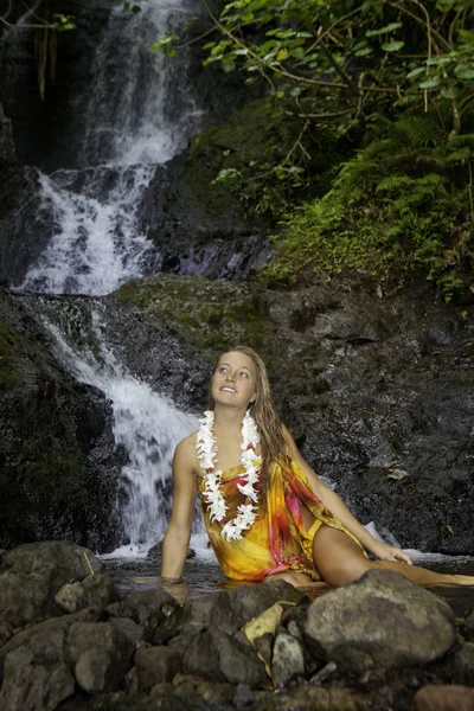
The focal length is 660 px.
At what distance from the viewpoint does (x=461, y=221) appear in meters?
8.77

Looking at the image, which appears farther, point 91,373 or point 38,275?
point 38,275

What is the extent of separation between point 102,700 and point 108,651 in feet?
0.48

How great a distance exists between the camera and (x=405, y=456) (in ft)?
21.0

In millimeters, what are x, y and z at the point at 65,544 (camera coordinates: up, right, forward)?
(-832, -754, 2910)

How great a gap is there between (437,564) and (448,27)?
26.8 feet

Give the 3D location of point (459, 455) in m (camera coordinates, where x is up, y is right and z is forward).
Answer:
(-0.94, 2.08, 6.18)

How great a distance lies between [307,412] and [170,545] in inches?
142

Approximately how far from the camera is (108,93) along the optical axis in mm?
17688

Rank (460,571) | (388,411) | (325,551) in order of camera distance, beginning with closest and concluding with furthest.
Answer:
1. (325,551)
2. (460,571)
3. (388,411)

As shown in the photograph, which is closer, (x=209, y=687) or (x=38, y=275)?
(x=209, y=687)

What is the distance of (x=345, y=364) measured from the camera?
25.0 feet

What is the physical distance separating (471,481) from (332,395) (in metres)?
1.80

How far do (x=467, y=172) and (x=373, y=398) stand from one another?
12.6 ft

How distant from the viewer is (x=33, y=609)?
257 centimetres

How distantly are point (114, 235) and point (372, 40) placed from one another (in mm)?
5626

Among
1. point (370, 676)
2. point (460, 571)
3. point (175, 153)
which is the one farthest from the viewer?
point (175, 153)

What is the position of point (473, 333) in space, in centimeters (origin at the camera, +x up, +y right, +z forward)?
(26, 281, 786)

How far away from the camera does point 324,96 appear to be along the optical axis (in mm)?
11414

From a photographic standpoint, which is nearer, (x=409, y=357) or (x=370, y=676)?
(x=370, y=676)

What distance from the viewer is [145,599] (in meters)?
2.66

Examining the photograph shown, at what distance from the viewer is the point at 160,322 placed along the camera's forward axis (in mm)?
7859

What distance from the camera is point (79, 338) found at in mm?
7703
